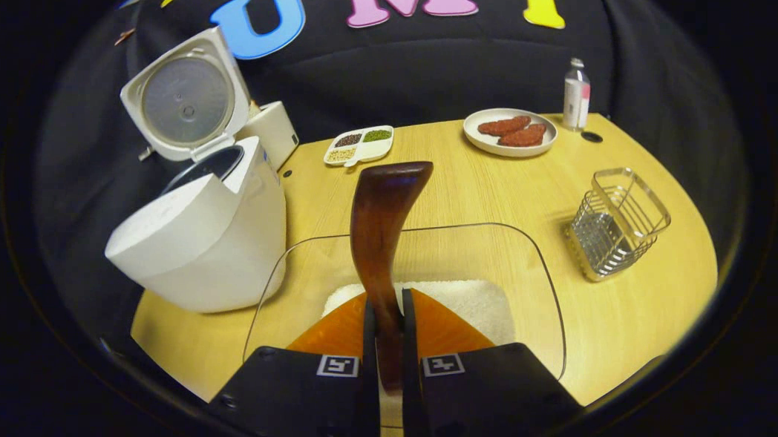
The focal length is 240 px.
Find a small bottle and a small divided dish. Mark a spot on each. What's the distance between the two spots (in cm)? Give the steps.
Small bottle: pixel (573, 80), depth ≈ 33.9 cm
Small divided dish: pixel (365, 143), depth ≈ 55.5 cm
Difference across the image ≈ 47.4 cm
Depth difference = 55.5 − 33.9 = 21.6 cm
Total distance = √(difference across the image² + depth difference²) = √(47.4² + 21.6²) = 52.1 cm
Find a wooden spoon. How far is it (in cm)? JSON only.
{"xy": [372, 240], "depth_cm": 8.6}
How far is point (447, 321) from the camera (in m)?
0.097
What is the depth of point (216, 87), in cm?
28.7
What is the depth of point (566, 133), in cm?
41.8
